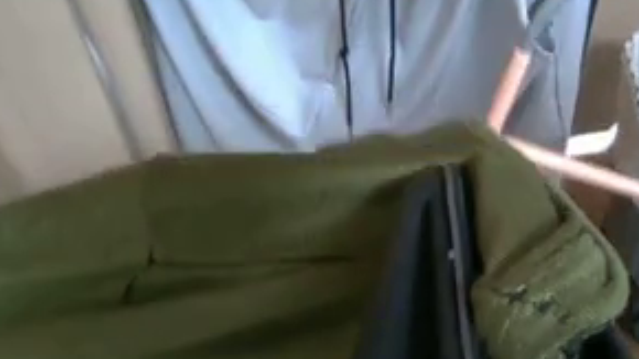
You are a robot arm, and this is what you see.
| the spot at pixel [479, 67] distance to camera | 0.676m |
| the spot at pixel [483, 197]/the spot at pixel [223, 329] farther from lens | the spot at pixel [223, 329] |
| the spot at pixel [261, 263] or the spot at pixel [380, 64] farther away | the spot at pixel [380, 64] |
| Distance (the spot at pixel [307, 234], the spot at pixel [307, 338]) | 0.021m |
